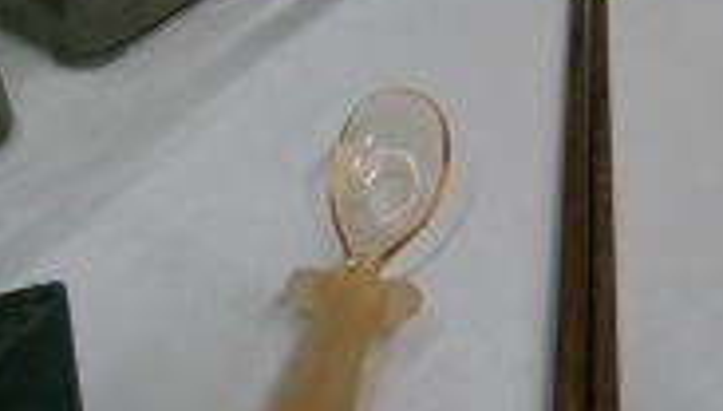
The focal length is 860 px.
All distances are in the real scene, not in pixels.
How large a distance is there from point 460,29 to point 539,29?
0.025 metres

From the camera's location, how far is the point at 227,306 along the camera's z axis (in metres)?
0.181

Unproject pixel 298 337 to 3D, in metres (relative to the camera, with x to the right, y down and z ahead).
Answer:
(-0.013, 0.027, 0.177)

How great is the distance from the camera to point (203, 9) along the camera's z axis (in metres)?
0.253

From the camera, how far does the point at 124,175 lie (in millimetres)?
206

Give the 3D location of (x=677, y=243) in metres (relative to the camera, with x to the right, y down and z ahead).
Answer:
(0.076, 0.009, 0.201)

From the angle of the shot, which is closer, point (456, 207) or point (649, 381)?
point (649, 381)

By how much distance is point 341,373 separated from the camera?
0.521 feet

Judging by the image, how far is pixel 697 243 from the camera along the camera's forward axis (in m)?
0.202

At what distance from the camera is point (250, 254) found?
19.1 centimetres

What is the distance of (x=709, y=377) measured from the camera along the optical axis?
0.175m

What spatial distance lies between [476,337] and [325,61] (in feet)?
0.321

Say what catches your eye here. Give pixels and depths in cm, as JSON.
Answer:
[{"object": "brown chopsticks", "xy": [586, 333], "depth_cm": 17.9}, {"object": "amber spoon", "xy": [337, 377], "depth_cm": 15.8}]

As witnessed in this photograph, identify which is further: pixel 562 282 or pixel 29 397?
pixel 562 282

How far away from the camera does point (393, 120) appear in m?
0.226

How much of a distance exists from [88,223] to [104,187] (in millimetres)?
11

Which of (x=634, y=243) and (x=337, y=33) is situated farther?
(x=337, y=33)

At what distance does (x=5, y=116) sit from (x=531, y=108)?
0.132m
